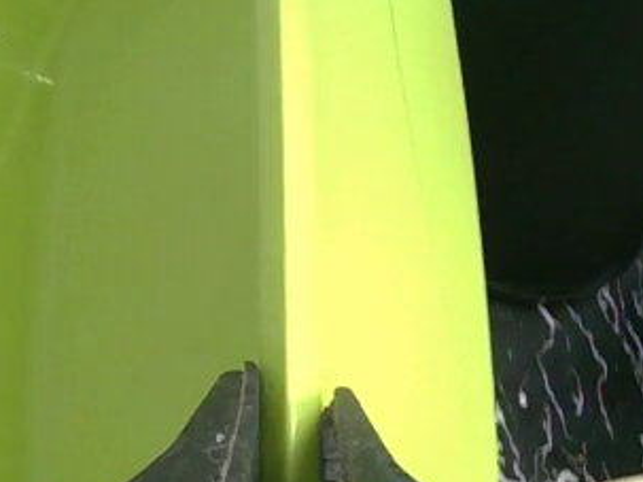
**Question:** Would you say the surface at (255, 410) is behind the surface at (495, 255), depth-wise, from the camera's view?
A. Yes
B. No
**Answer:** B. No

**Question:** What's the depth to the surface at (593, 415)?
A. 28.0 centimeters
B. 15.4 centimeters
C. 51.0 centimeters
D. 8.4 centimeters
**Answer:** C. 51.0 centimeters

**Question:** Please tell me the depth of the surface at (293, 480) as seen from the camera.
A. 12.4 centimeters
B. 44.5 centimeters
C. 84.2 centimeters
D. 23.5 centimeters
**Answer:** A. 12.4 centimeters

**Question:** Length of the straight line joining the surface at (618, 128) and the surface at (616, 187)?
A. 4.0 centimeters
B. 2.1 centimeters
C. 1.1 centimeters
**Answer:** A. 4.0 centimeters

